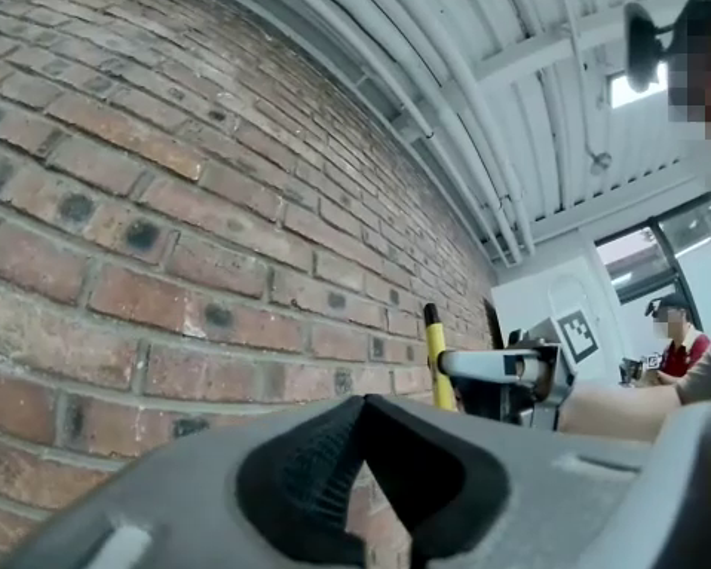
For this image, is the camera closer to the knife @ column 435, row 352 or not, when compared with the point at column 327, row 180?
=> yes
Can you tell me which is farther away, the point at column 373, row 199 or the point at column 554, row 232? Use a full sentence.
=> Between the point at column 373, row 199 and the point at column 554, row 232, the one lying at greater depth is the point at column 554, row 232.
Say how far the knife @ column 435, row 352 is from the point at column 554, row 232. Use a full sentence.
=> The knife @ column 435, row 352 and the point at column 554, row 232 sit about 109 inches from each other.
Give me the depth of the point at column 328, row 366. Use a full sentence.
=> The camera is separated from the point at column 328, row 366 by 12 inches.
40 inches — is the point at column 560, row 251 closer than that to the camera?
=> no
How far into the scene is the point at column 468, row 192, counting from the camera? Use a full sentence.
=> The point at column 468, row 192 lies at roughly 50 inches from the camera.
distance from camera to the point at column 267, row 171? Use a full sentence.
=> The estimated depth of the point at column 267, row 171 from the camera is 13 inches.
